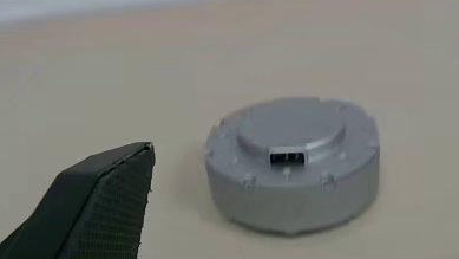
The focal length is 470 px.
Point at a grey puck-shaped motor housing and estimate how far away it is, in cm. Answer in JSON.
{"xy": [290, 161], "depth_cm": 20.4}
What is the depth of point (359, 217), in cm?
20.7
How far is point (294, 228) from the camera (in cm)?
20.1
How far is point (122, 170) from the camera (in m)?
0.081
